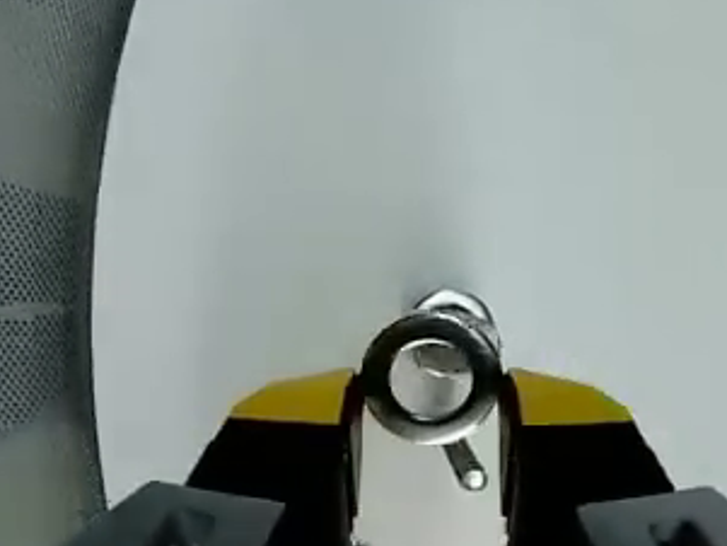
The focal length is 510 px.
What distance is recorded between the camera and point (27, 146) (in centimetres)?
22.2

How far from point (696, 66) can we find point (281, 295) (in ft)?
0.827

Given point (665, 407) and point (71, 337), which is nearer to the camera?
point (665, 407)

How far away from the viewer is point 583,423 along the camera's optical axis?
0.276ft

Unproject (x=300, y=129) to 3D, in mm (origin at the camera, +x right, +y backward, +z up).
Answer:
(-29, -227, 65)

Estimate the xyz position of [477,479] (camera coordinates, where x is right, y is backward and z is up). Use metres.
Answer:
(0.035, -0.159, -0.071)

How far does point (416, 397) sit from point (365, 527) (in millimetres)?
71

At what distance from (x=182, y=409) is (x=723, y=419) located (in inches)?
10.68

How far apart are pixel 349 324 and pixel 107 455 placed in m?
0.143

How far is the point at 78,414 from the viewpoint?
0.250 m

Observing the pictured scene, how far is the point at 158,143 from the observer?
0.749ft

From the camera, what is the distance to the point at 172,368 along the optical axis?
0.225 metres

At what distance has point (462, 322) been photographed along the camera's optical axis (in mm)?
136

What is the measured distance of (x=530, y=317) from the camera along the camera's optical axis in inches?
8.73

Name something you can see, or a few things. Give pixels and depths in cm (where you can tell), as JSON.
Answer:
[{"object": "washer", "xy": [431, 378], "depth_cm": 22.2}, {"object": "stud", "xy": [450, 310]}]

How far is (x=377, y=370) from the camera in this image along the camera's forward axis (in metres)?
0.138
